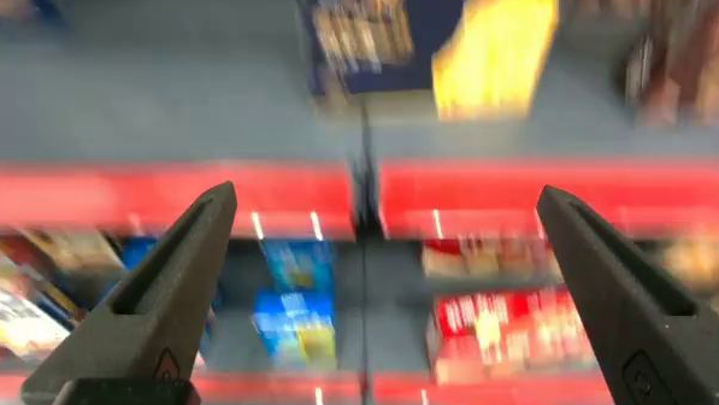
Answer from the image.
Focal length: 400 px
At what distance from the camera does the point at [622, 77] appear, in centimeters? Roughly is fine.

29 cm

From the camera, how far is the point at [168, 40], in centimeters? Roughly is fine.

35 cm

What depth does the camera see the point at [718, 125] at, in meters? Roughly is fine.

0.27 m

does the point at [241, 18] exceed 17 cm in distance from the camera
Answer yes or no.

yes

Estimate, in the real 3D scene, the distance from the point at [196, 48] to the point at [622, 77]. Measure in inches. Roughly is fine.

13 in

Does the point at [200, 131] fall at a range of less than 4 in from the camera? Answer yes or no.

no

